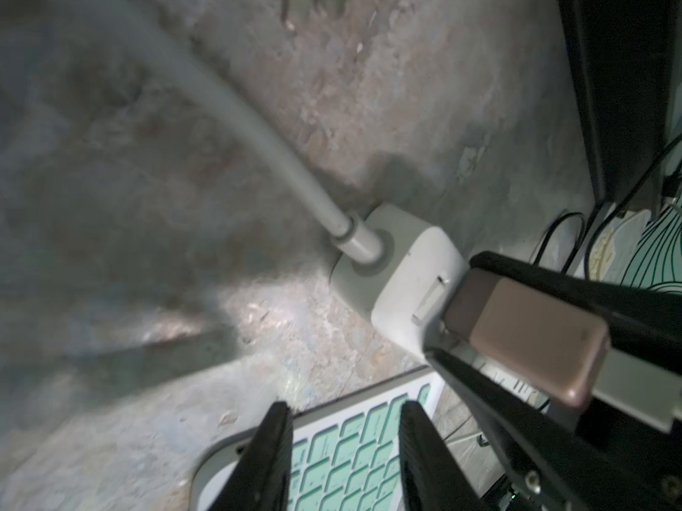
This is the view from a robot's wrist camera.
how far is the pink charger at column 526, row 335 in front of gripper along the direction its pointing 1.6 centimetres
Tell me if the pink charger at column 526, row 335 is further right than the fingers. yes
